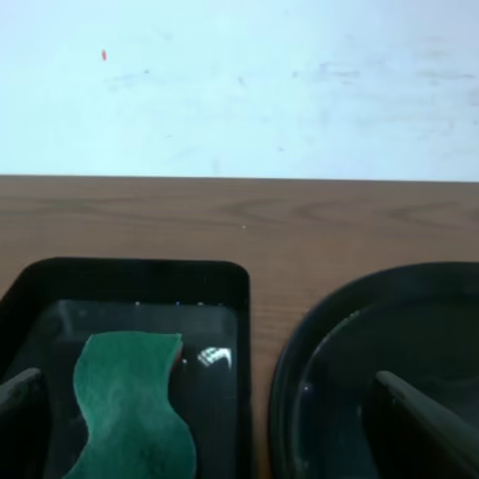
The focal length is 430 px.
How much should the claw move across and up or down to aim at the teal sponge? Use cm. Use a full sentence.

To aim the arm at the teal sponge, jog it 3.7 cm left and 12.6 cm down.

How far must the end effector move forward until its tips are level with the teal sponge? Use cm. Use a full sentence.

Along the gripper's pointing direction, the teal sponge lies ahead of the fingertips by 8.5 cm.

